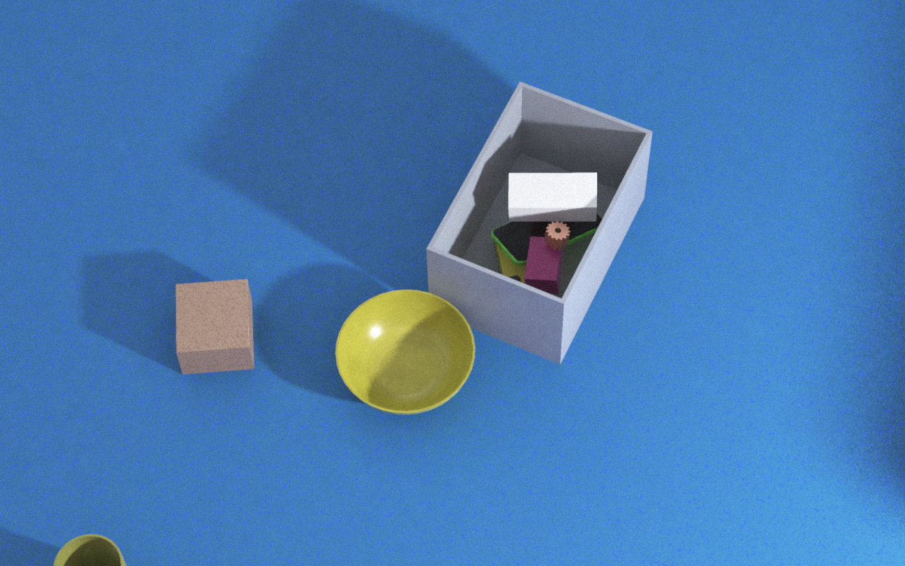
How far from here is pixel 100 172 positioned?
9.659 ft

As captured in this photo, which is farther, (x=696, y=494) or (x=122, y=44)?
(x=122, y=44)

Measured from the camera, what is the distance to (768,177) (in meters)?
2.921

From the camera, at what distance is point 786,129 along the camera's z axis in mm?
2963

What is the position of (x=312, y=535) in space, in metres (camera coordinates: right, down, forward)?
(-0.184, 0.333, 2.653)

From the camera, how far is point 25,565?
8.656ft

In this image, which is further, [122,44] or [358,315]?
[122,44]

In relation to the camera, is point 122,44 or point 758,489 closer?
point 758,489

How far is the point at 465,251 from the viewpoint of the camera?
112.50 inches

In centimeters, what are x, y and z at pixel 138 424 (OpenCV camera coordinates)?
(-42.8, 19.3, 273.8)

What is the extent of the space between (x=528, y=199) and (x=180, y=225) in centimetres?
52.5

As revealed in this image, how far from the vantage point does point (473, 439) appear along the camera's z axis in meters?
2.719

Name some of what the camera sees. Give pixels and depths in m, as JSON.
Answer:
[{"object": "box", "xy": [214, 326], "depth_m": 2.738}]

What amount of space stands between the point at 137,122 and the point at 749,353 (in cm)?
96.4

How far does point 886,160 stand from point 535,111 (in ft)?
1.733

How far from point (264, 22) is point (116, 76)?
0.239 metres

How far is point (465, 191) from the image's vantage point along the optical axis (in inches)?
107.35

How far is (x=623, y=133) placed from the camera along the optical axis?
2.784 meters
